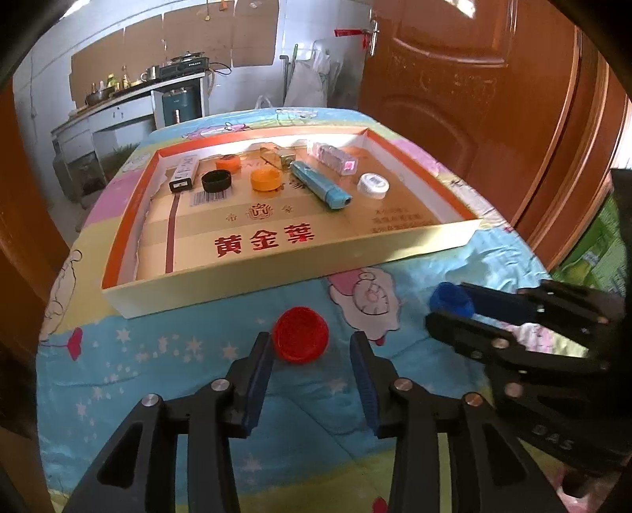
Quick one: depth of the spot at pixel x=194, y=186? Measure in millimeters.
220 mm
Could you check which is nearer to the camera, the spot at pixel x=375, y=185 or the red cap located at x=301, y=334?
the red cap located at x=301, y=334
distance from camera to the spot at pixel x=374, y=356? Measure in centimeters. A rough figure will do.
10 cm
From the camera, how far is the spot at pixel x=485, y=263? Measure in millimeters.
192 mm
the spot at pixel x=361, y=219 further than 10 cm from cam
yep
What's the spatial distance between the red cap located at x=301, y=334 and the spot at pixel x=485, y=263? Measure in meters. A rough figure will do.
0.19 m
